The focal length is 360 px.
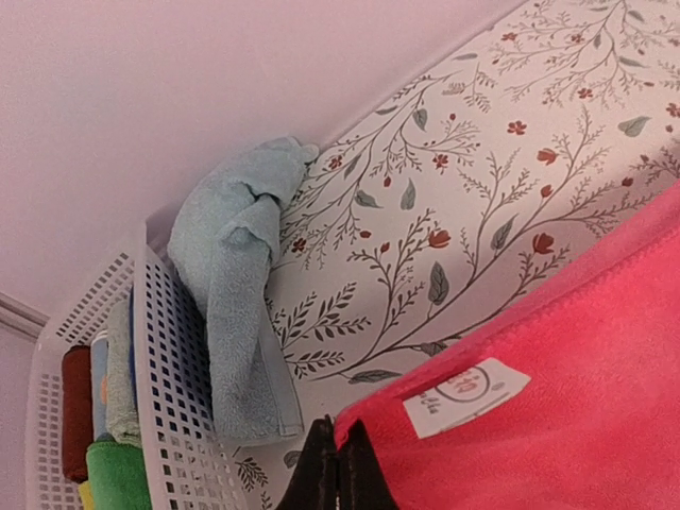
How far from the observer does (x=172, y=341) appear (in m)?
0.252

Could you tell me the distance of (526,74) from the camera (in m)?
0.278

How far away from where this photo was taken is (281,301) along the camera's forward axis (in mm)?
301

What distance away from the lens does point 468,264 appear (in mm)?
231

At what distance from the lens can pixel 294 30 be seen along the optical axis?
11.72 inches

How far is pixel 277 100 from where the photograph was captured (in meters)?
0.341

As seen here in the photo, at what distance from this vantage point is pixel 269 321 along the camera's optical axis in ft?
0.957

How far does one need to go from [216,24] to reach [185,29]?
0.091ft

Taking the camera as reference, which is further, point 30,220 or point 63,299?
point 63,299

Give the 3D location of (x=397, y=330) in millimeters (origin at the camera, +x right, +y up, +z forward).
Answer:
(41, -54, 235)

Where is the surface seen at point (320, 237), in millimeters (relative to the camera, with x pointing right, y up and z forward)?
(-14, 11, 313)

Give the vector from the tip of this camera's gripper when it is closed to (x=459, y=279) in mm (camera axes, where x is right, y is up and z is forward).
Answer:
(80, 32, 135)

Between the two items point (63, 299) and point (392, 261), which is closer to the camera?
point (392, 261)

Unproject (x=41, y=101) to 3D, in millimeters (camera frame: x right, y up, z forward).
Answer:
(-266, 134, 233)

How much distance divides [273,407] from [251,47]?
30.7 cm

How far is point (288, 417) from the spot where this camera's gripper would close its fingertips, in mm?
161

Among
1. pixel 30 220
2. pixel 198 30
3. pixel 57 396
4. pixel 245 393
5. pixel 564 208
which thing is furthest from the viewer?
pixel 57 396

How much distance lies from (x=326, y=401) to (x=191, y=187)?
25.8cm

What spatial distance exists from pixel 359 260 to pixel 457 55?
25.2cm

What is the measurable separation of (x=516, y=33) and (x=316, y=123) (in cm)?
24.6

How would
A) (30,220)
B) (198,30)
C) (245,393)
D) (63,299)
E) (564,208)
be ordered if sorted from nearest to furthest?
1. (564,208)
2. (245,393)
3. (198,30)
4. (30,220)
5. (63,299)

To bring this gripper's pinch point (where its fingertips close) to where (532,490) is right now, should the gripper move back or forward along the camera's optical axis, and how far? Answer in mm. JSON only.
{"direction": "forward", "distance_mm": 44}

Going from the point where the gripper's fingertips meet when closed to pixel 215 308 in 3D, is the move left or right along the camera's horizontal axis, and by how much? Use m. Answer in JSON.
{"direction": "left", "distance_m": 0.088}

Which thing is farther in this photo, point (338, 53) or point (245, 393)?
point (338, 53)

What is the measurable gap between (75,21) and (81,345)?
0.339 metres

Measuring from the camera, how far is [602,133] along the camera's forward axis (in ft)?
0.702

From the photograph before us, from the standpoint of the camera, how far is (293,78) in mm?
331
